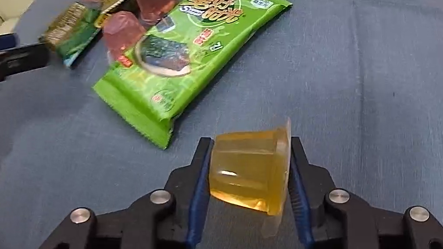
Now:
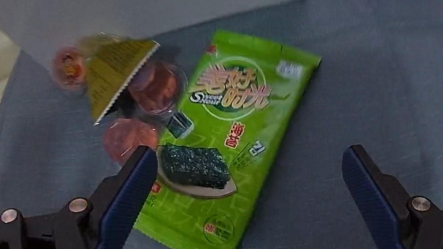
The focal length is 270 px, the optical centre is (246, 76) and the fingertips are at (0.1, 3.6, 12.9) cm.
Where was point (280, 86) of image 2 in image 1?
[250, 12]
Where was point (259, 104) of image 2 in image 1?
[229, 20]
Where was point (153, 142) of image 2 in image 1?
[141, 33]
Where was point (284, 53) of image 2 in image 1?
out of view
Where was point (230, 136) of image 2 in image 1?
[200, 37]
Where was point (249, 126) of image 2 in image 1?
[216, 33]
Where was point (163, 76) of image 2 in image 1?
out of view
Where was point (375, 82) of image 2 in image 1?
[334, 29]
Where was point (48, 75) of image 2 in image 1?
out of view
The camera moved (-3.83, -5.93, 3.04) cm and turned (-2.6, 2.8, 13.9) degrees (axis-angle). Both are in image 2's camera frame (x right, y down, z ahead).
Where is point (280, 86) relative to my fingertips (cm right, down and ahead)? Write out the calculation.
Same point in image 1: (250, 12)
Lens distortion: small
Without the rotation = (250, 12) rotated by (2.6, -2.8, -13.9) degrees = (220, 1)
Parallax in y = 1 − 86 = -85 px
Pixels from centre = 1 − 76 = -75 px
Depth = (focal length × move down − pixels from centre × move ahead) ÷ parallax = (270 × (-5.93) − (-75) × 3.04) ÷ (-85) = (-1601.1 − (-228)) ÷ (-85) = -1373.1 ÷ (-85) = 16.2 cm
Right of the camera = (x − centre x) × depth ÷ focal length = (280 − 246) × 16.2 ÷ 270 = 2.0 cm
Down from the camera = (y − centre y) × depth ÷ focal length = (86 − 76) × 16.2 ÷ 270 = 0.6 cm
Offset = (right, down, depth) − fingertips = (2.0, 0.6, 16.2) − (0.1, 3.6, 12.9) = (1.9, -3.0, 3.3) cm
Between the fingers? no
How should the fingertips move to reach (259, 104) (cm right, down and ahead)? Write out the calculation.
Same point in image 1: (229, 20)
Lens distortion: small
Without the rotation = (229, 20) rotated by (2.6, -2.8, -13.9) degrees = (201, 14)
Parallax in y = 14 − 104 = -90 px
Pixels from centre = 14 − 76 = -62 px
Depth = (focal length × move down − pixels from centre × move ahead) ÷ parallax = (270 × (-5.93) − (-62) × 3.04) ÷ (-90) = (-1601.1 − (-188.48)) ÷ (-90) = -1412.62 ÷ (-90) = 15.7 cm
Right of the camera = (x − centre x) × depth ÷ focal length = (259 − 246) × 15.7 ÷ 270 = 0.8 cm
Down from the camera = (y − centre y) × depth ÷ focal length = (104 − 76) × 15.7 ÷ 270 = 1.6 cm
Offset = (right, down, depth) − fingertips = (0.8, 1.6, 15.7) − (0.1, 3.6, 12.9) = (0.7, -2.0, 2.8) cm
Between the fingers? no
